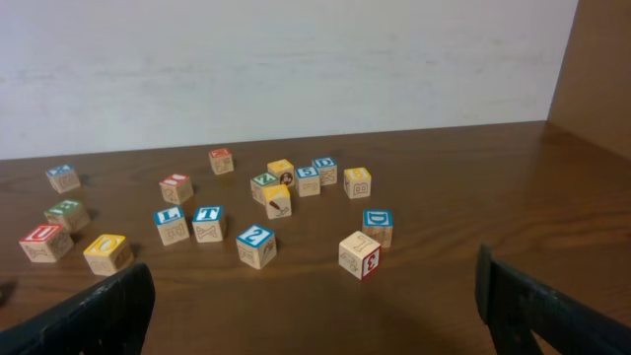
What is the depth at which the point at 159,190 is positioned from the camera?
0.473 meters

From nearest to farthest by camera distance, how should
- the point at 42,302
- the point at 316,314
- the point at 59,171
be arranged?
the point at 316,314, the point at 42,302, the point at 59,171

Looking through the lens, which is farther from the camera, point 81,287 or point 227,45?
point 227,45

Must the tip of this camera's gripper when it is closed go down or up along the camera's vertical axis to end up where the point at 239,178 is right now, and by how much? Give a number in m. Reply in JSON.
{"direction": "up", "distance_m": 0.030}

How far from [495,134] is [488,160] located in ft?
0.407

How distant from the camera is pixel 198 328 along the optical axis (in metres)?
0.275

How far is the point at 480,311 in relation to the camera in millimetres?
96

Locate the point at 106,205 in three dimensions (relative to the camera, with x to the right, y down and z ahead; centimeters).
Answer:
(-28.7, 4.2, 44.3)

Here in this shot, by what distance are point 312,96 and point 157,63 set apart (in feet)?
0.882

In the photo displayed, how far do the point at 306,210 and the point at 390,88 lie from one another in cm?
31.9

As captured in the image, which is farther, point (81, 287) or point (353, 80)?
point (353, 80)

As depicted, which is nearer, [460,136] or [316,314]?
[316,314]

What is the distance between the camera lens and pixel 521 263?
0.328m

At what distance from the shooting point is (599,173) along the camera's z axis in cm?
48.4

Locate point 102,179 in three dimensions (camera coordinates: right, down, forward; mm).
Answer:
(-336, 7, 508)

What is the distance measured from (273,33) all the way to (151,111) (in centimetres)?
25.9

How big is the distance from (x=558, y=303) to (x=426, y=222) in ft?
1.099

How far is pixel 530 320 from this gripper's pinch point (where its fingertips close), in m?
0.056

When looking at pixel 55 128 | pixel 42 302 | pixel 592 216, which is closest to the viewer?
pixel 42 302

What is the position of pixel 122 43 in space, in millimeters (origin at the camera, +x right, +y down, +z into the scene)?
(-306, -213, 512)

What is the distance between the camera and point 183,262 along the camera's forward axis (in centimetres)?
34.3

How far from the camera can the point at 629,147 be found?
523 millimetres

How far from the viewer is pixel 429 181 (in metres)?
0.471

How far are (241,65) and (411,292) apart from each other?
0.446 m

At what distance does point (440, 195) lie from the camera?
0.439 m

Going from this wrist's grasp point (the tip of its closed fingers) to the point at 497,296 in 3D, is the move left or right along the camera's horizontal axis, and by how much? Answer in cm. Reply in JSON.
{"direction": "right", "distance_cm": 5.1}

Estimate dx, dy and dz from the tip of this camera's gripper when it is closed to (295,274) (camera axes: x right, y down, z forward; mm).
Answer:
(-17, 65, 229)
